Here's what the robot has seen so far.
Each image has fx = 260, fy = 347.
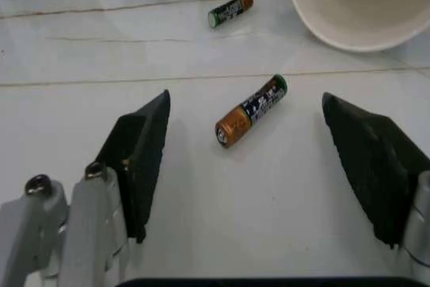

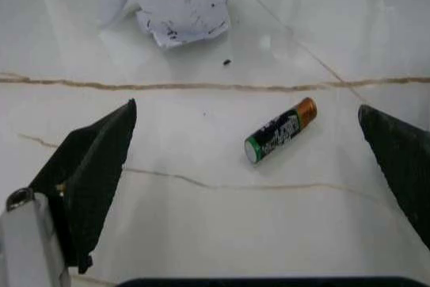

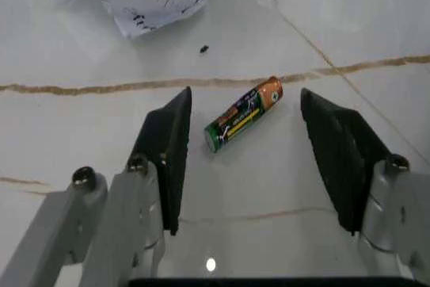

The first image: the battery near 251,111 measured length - 46mm
